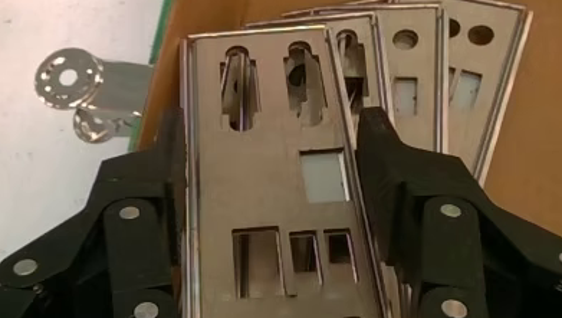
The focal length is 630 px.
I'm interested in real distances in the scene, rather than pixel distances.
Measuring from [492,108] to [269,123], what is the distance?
77mm

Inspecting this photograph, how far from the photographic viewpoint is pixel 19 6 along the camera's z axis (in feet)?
1.350

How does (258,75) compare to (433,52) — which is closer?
(258,75)

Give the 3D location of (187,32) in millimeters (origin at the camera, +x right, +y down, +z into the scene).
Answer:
(-29, -40, 192)

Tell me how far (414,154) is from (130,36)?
28.5 centimetres

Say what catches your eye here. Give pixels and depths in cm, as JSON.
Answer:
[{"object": "thin metal plate", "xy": [285, 220], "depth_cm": 15.0}]

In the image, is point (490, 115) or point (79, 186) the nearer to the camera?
point (490, 115)

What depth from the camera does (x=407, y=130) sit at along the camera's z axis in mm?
196

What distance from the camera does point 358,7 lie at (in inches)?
8.64

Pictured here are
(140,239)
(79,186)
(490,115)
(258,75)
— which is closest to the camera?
(140,239)

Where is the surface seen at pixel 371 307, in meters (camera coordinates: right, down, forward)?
(0.019, 0.032, 0.139)

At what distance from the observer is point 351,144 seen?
0.523ft

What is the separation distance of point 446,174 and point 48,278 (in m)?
0.081

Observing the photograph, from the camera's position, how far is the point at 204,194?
0.155m

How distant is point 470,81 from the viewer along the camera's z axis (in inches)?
8.10

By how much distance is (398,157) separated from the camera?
0.458ft

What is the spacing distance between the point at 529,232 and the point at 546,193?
0.086 meters

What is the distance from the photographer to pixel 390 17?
21.2 centimetres
